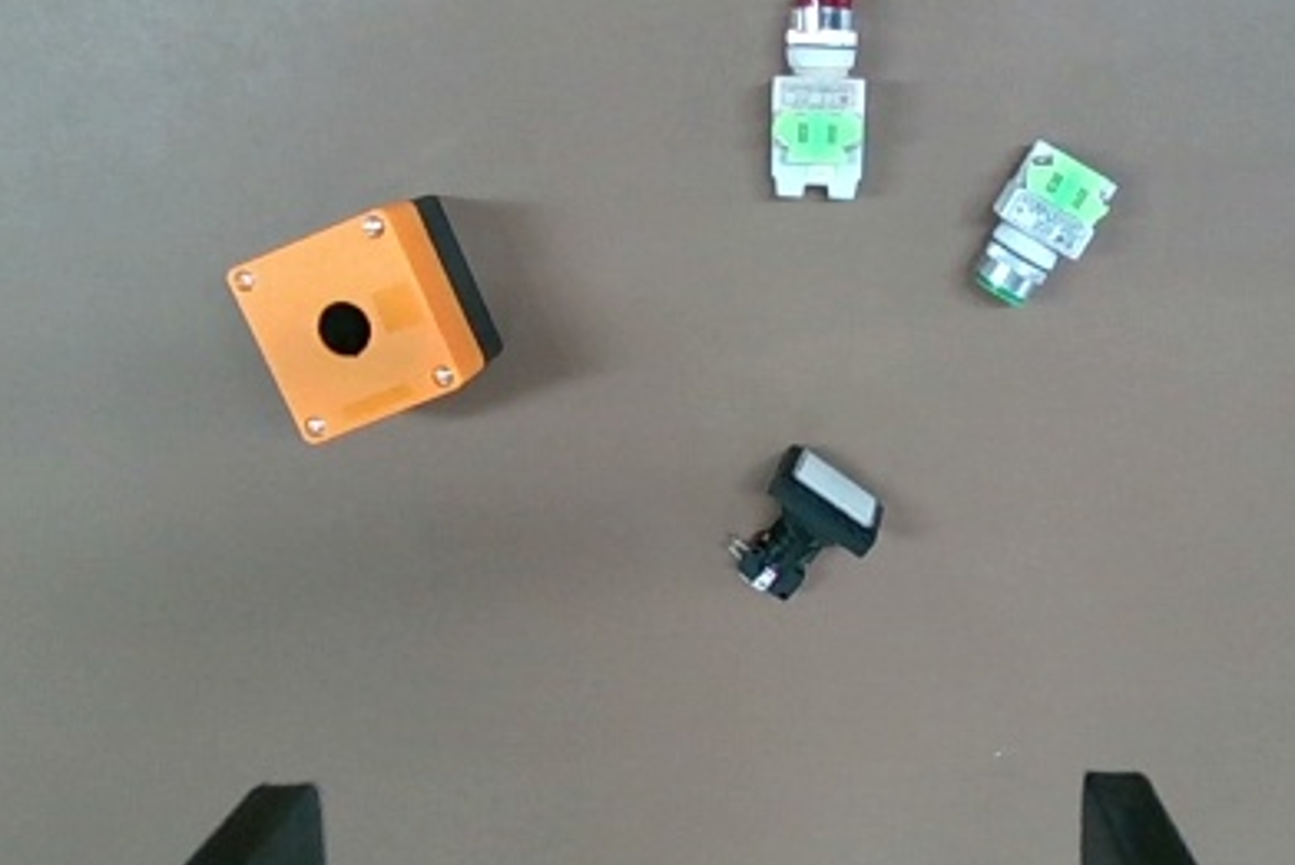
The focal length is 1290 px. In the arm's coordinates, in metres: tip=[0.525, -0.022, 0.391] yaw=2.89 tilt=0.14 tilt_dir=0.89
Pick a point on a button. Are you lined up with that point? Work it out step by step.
Button: pixel (816, 111)
Spot straight below the gripper: (820, 273)
Gap right in the picture ~ 0.000 m
Gap up in the picture ~ 0.070 m
Picture right, in the arm's axes = (cos(yaw), sin(yaw)) = (cos(2.89), sin(2.89)) = (-0.969, 0.249)
Picture up, in the arm's axes = (-sin(yaw), cos(yaw)) = (-0.249, -0.969)
Move = gap right * picture right + gap up * picture up = 0.000 * (-0.969, 0.249) + 0.070 * (-0.249, -0.969) = (-0.017, -0.068) m
New position = tip + move = (0.525, -0.022) + (-0.017, -0.068) = (0.508, -0.090) m
Length of the move = sqrt((-0.017)**2 + (-0.068)**2) = 0.070 m
Lined up (within 0.02 m)? 0.070 >= 0.02, so no
